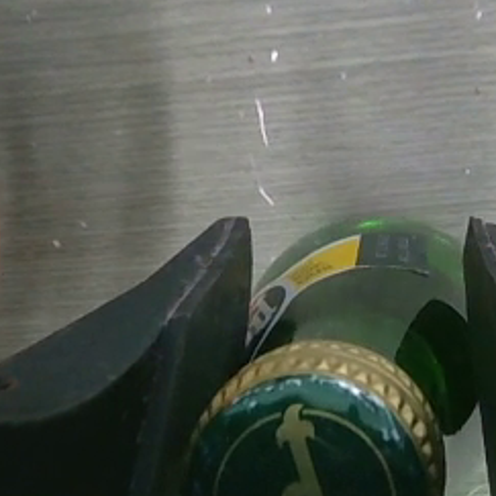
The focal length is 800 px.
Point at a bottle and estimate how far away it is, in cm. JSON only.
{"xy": [319, 456], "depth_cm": 9.1}
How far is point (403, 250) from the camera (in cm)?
15.0
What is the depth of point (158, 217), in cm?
28.7
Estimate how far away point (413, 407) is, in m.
0.097
